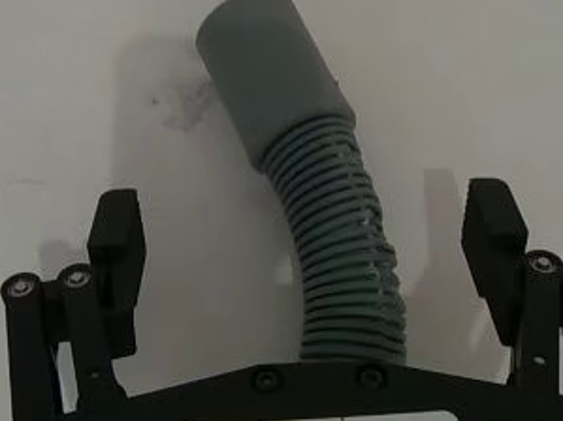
1. Distance of pixel <110, 160> from the lens in metres? Just the number.
0.209
2. Along the viewing direction, how far away is pixel <87, 38> in metres? Just the number.
0.221
3. Can you tell how far pixel <132, 15> is from the camera in metres? Just the number.
0.225
4. How far apart, point to point, are pixel <388, 119> and pixel <16, 38> in metres? Just the number.
0.115
5. Distance of pixel <554, 34> relative to pixel <132, 15> in metres? Just the number.
0.134
